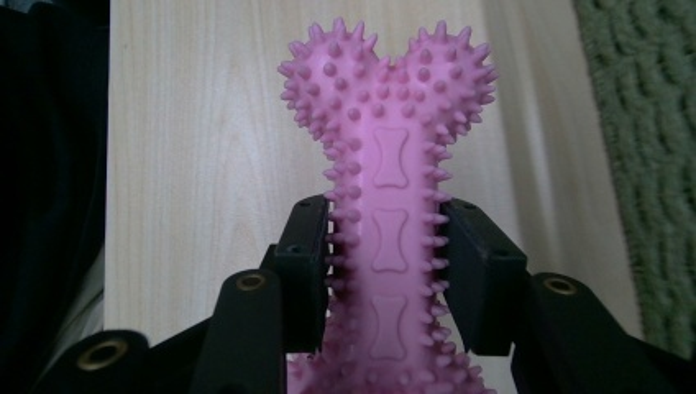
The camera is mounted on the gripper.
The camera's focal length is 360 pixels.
Query: Pixel x=521, y=160 — depth?
Result: about 16.4 cm
Query: The pink spiky rubber bone seen at x=388, y=189 — depth?
Result: about 7.6 cm
Query: Pixel x=150, y=120 — depth?
Result: about 18.3 cm
Query: Pixel x=521, y=261 — depth?
Result: about 6.6 cm
Query: Pixel x=562, y=35 — depth?
Result: about 17.2 cm
Query: Pixel x=271, y=64 — depth?
Result: about 18.3 cm
